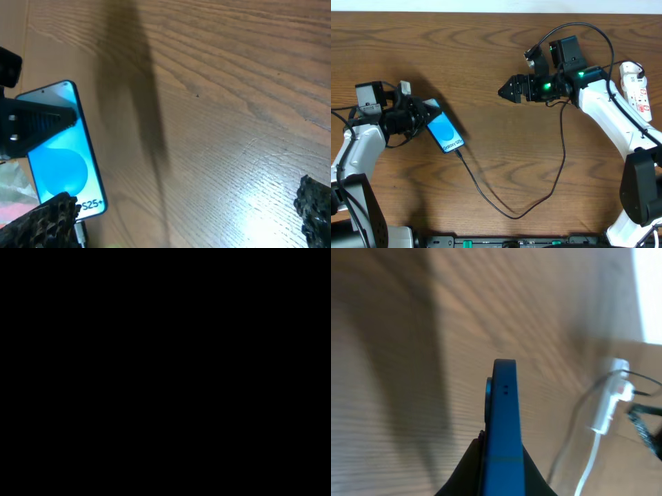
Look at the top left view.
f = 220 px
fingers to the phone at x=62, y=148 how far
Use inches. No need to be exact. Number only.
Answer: 8
